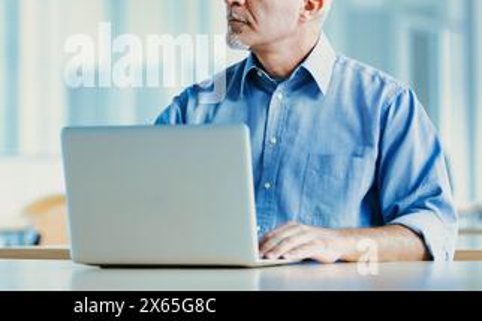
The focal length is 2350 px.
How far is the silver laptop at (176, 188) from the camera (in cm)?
365.1
